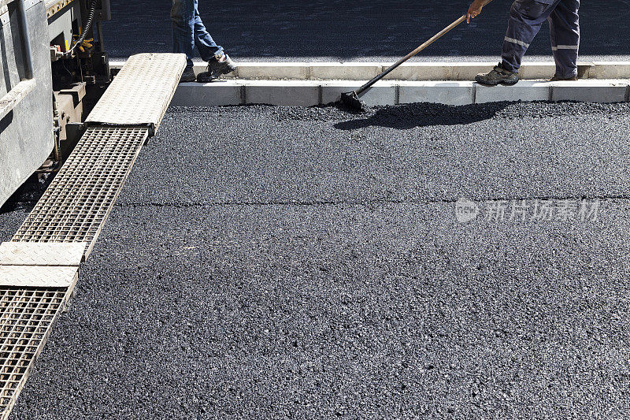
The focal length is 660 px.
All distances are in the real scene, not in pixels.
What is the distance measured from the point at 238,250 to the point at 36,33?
163 centimetres

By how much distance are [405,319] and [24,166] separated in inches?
82.8

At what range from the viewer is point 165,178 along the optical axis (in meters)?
4.89

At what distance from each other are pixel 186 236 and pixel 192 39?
292 cm

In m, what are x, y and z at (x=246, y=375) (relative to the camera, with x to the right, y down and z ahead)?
(-0.31, 0.74, 2.95)

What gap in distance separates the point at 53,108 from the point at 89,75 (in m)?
1.29

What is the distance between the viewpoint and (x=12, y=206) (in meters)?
4.48

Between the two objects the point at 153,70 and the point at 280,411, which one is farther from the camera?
the point at 153,70

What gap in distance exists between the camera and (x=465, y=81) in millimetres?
6684

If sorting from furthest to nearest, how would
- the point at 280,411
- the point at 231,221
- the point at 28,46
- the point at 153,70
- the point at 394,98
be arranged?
the point at 394,98 → the point at 153,70 → the point at 231,221 → the point at 28,46 → the point at 280,411

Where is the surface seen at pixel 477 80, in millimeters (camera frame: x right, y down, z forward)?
(1598, -1269, 6469)

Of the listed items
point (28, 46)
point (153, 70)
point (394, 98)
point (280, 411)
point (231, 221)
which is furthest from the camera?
point (394, 98)

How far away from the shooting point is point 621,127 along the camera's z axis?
225 inches

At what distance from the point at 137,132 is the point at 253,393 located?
224 cm

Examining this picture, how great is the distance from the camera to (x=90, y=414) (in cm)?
274

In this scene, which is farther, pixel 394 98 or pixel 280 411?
pixel 394 98

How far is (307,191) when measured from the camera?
15.4 feet

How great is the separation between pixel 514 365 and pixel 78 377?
1.97 m

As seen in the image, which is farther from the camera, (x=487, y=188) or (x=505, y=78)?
(x=505, y=78)

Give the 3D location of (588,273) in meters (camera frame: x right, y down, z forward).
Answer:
(1.54, 0.36, 3.70)

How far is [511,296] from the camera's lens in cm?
348

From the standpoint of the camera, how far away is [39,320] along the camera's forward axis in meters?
2.99

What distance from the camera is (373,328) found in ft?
10.7
